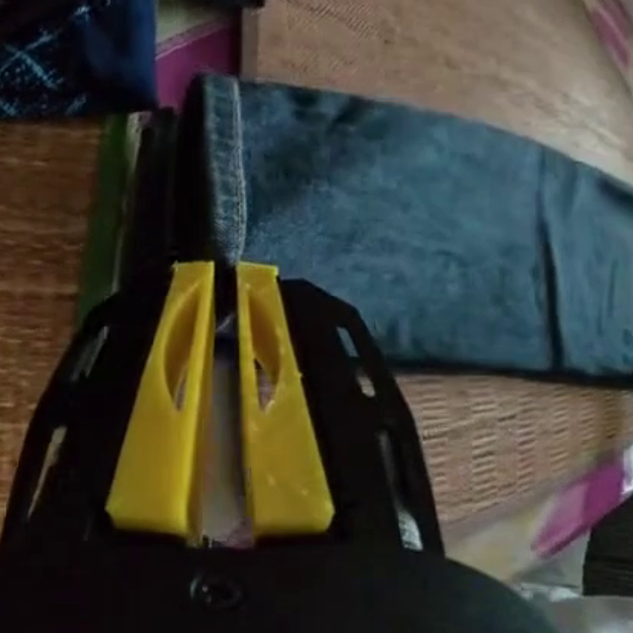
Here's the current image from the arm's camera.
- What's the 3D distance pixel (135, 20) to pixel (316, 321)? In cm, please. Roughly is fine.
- My estimate is 20cm.
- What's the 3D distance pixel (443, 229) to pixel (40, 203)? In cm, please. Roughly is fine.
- My estimate is 28cm.
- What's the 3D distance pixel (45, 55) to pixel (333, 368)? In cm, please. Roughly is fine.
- My estimate is 20cm.
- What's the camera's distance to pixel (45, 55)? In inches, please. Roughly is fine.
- Roughly 6in.
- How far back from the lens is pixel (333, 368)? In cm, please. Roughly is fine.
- 9cm from the camera.
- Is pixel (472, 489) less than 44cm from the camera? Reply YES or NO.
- YES
